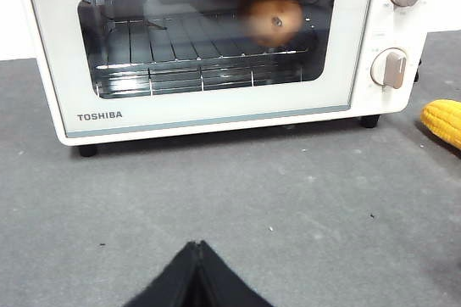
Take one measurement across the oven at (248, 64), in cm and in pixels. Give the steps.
True span ≈ 35.7 cm
Edges: (38, 64), (419, 64)
Span in the image = 419 − 38 = 381 px
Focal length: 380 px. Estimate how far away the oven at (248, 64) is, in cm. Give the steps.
Distance = focal length × true span / span in the image = 380 × 35.7 / 381 = 35.6 cm
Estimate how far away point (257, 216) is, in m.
0.317
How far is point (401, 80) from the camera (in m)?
0.372
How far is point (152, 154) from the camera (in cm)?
40.5
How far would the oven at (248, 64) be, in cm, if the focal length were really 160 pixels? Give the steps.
Distance = focal length × true span / span in the image = 160 × 35.7 / 381 = 15.0 cm
